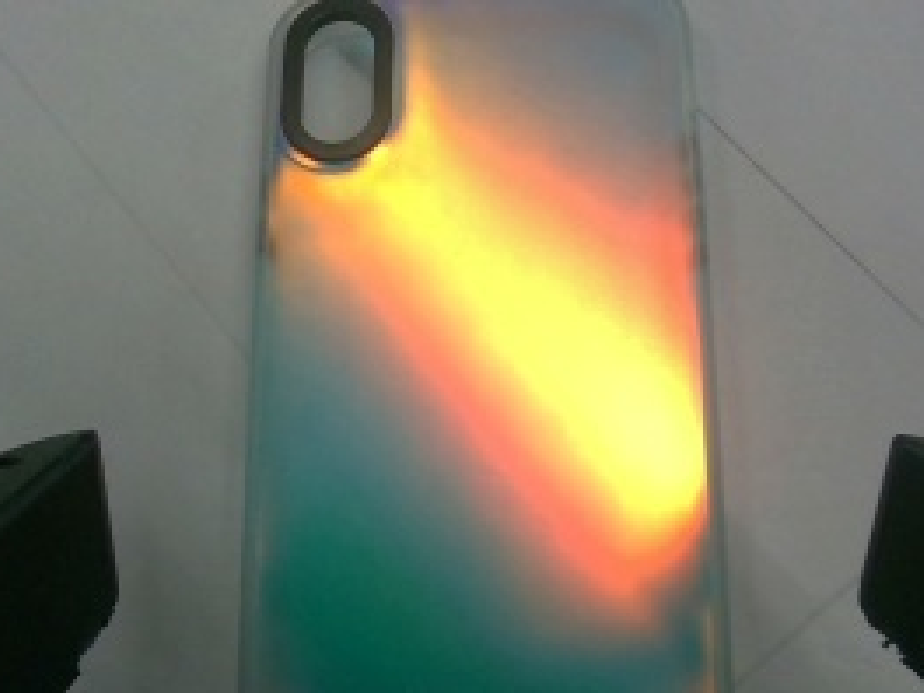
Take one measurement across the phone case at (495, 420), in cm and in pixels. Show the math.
Physical size: about 7.8 cm
Opposite edges: (250, 420), (708, 420)
Size in the image = 708 - 250 = 458 px
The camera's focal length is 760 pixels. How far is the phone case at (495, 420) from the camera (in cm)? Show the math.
Depth = focal length * physical size / size in the image = 760 * 7.8 / 458 = 12.9 cm
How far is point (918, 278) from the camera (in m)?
0.130
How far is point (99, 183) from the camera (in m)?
0.143
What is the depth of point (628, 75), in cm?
13.9
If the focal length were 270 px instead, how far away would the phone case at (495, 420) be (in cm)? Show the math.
Depth = focal length * physical size / size in the image = 270 * 7.8 / 458 = 4.6 cm
